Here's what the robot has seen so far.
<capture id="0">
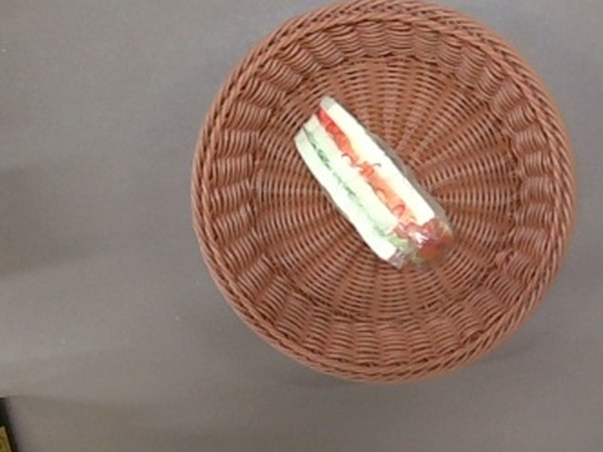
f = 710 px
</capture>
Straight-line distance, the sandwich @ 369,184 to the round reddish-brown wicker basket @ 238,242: 13.7 centimeters.
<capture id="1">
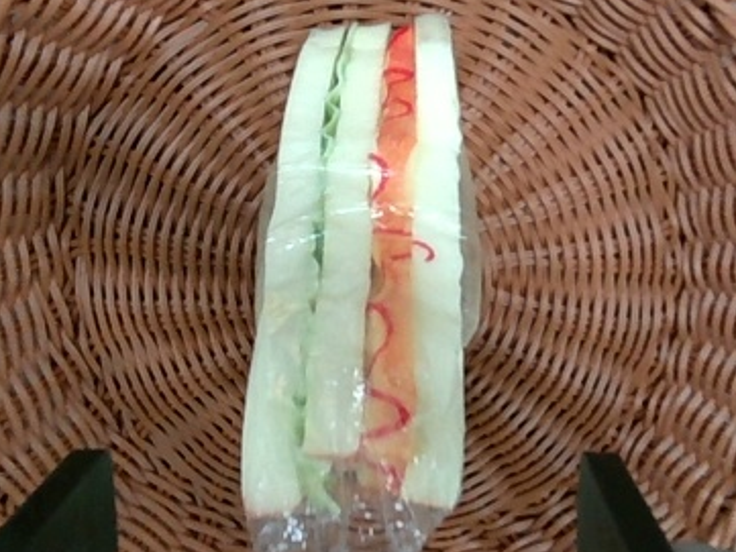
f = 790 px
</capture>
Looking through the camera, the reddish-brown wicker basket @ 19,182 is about 26.5 centimeters away.
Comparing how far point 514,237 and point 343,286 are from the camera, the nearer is point 343,286.
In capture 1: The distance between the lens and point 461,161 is 21.1 centimeters.
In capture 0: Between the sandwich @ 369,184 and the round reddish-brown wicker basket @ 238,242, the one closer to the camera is the sandwich.
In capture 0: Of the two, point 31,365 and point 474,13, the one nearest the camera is point 474,13.
